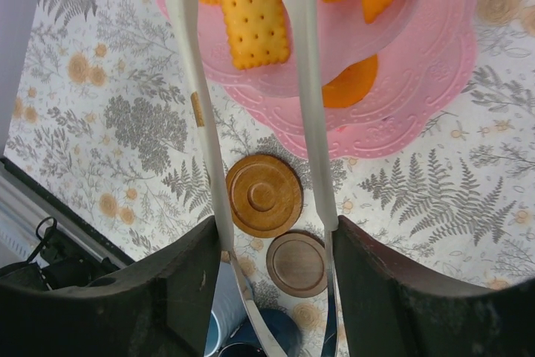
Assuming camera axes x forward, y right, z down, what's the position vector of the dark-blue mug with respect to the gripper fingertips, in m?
(0.261, 0.007, 0.173)
